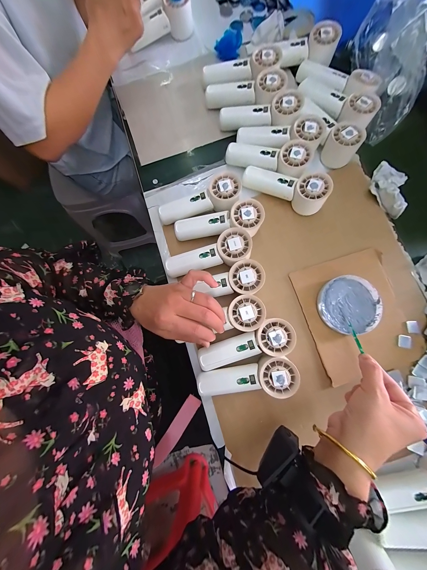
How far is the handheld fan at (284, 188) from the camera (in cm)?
36.1
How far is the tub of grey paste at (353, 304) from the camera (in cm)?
33.9
